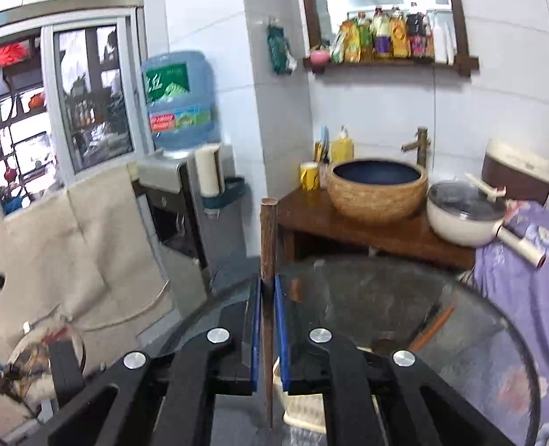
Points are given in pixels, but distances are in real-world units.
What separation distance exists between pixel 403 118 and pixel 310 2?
69.2 cm

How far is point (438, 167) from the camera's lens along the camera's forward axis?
1.01 meters

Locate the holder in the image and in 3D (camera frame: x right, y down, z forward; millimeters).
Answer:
(301,404), at (38, 239, 299)

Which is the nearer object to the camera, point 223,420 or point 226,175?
point 223,420

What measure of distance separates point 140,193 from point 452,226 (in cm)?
123.1

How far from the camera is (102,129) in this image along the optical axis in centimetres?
97.5

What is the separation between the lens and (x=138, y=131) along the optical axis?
42.83 inches

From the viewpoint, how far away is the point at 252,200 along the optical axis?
1.17 meters

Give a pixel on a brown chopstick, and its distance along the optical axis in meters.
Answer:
[268,262], 0.118 meters

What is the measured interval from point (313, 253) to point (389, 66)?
90.0 centimetres

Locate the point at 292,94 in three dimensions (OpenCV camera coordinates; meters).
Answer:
(0.081, -0.564, 1.100)

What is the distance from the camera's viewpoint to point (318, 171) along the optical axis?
121.2 cm

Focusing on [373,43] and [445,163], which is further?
[445,163]

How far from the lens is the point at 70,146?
859mm

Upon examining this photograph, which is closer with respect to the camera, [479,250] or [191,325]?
[191,325]

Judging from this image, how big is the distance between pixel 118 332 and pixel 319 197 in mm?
1190

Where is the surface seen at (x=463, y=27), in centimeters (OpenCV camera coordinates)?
(74.2, -73.8, 64.2)

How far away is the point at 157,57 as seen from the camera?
2.603 ft

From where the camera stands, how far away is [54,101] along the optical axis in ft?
2.42
